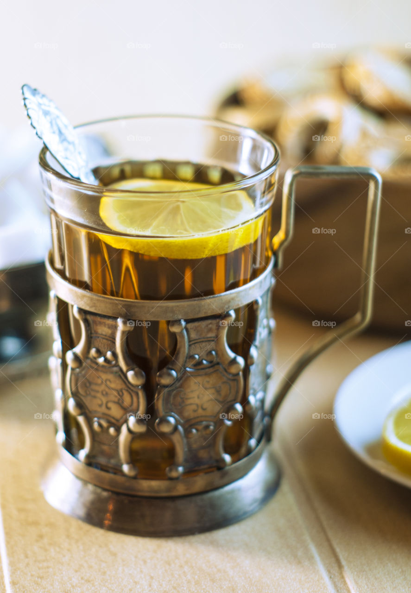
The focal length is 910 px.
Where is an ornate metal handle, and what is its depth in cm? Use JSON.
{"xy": [367, 261], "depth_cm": 29.1}
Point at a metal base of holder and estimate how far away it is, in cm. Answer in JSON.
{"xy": [161, 507], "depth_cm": 29.0}
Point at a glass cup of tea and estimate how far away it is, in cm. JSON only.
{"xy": [170, 321], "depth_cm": 26.7}
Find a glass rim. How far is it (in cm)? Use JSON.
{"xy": [202, 190], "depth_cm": 25.4}
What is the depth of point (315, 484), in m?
0.31
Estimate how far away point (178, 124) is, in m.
0.30
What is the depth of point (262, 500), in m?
0.30
